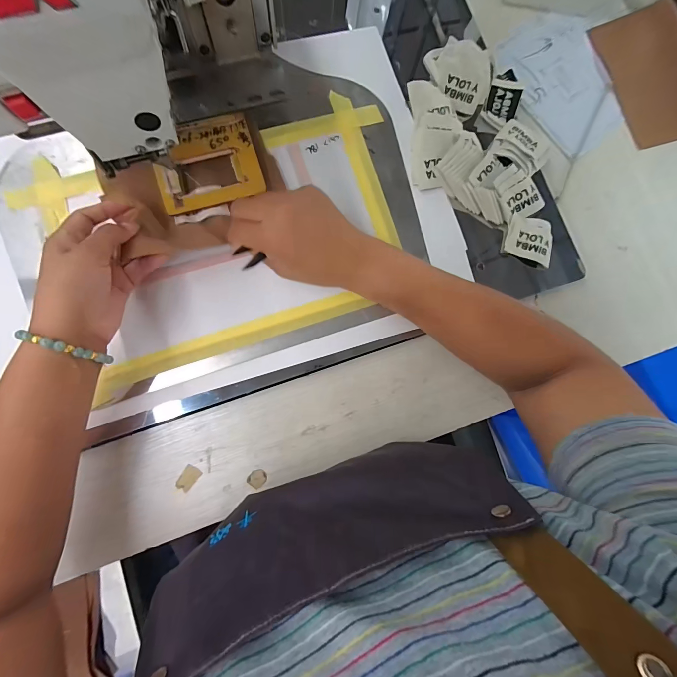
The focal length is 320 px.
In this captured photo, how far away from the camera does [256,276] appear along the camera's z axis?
351 millimetres

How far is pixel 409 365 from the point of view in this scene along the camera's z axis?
14.22 inches

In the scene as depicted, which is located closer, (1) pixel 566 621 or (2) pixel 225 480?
(1) pixel 566 621

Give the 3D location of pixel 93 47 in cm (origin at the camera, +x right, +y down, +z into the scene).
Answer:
(-14.1, -16.8, 18.5)

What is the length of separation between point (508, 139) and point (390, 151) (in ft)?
0.47

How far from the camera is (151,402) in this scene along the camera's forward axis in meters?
0.32

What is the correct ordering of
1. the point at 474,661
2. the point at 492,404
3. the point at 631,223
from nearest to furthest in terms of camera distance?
the point at 474,661 → the point at 492,404 → the point at 631,223

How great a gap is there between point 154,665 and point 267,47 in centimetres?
52.9

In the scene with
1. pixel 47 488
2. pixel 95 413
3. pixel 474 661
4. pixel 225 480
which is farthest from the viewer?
pixel 225 480

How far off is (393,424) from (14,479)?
0.32 meters

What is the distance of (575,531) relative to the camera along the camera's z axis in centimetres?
18.9

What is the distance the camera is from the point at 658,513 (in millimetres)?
175

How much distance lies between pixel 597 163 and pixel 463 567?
1.669ft

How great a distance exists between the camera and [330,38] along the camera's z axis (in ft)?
1.31

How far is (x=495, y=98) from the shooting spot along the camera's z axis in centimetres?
40.2

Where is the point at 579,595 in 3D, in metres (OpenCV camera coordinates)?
(0.118, 0.125, 0.156)

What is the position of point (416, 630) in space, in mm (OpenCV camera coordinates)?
(40, 149, 163)

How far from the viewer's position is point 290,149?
0.37 m

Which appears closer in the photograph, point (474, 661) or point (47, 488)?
point (474, 661)

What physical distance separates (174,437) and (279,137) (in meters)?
0.35

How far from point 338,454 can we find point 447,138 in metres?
0.38

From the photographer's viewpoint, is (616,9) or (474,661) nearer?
(474,661)

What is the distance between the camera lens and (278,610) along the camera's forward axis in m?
0.17
